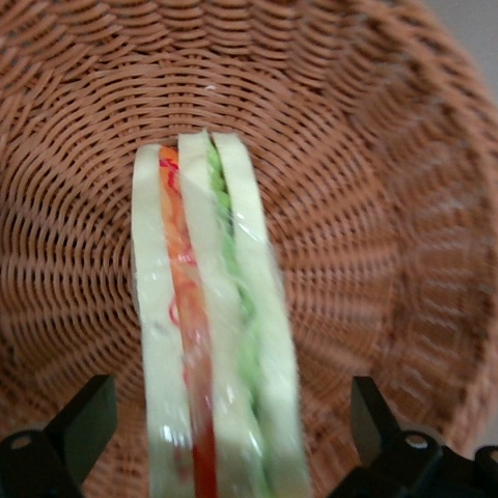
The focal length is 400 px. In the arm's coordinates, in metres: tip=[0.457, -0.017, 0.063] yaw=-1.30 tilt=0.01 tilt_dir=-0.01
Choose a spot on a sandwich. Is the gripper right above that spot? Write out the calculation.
Sandwich: pixel (220, 370)
Going straight down, the gripper lands at: (236, 383)
Error right in the image ≈ -0.002 m
Error up in the image ≈ 0.021 m
Image right, in the arm's axes = (cos(yaw), sin(yaw)) = (cos(-1.30), sin(-1.30)) = (0.267, -0.964)
Image up, in the arm's axes = (-sin(yaw), cos(yaw)) = (0.964, 0.267)
Move = error right × image right + error up × image up = -0.002 × (0.267, -0.964) + 0.021 × (0.964, 0.267) = (0.020, 0.008) m
New position = tip + move = (0.457, -0.017) + (0.020, 0.008) = (0.477, -0.009) m
Distance to move = √(0.020² + 0.008²) = 0.022 m
Lined up (within 0.02 m)? 0.022 ≥ 0.02, so no
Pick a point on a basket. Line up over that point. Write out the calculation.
Basket: pixel (368, 121)
Going straight down, the gripper lands at: (236, 383)
Error right in the image ≈ 0.061 m
Error up in the image ≈ 0.108 m
Image right, in the arm's axes = (cos(yaw), sin(yaw)) = (cos(-1.30), sin(-1.30)) = (0.267, -0.964)
Image up, in the arm's axes = (-sin(yaw), cos(yaw)) = (0.964, 0.267)
Move = error right × image right + error up × image up = 0.061 × (0.267, -0.964) + 0.108 × (0.964, 0.267) = (0.120, -0.030) m
New position = tip + move = (0.457, -0.017) + (0.120, -0.030) = (0.577, -0.047) m
Distance to move = √(0.120² + (-0.030)²) = 0.124 m
Lined up before moving (within 0.02 m)? 0.124 ≥ 0.02, so no
